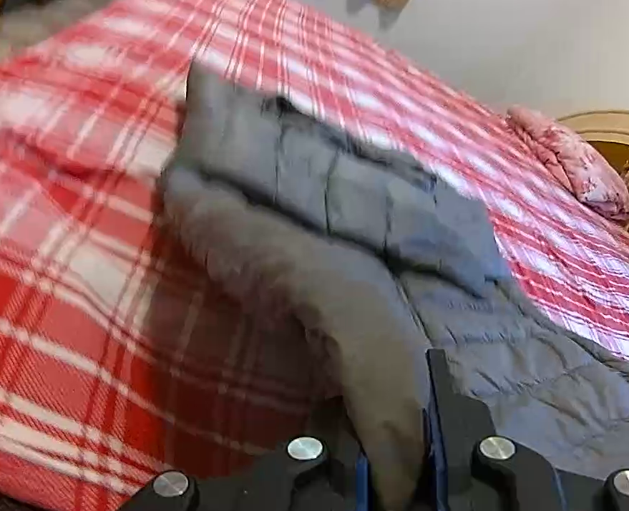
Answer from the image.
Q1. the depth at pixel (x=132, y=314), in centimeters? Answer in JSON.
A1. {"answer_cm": 26.9}

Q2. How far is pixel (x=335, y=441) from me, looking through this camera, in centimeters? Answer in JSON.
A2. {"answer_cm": 8.3}

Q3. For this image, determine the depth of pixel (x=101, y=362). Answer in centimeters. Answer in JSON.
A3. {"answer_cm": 23.3}

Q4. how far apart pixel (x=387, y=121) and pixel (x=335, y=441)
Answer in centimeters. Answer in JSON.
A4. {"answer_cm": 80.5}

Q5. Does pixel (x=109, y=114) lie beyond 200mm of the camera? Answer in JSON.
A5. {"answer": true}

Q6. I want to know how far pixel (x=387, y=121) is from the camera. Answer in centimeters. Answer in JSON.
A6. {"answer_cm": 81.9}

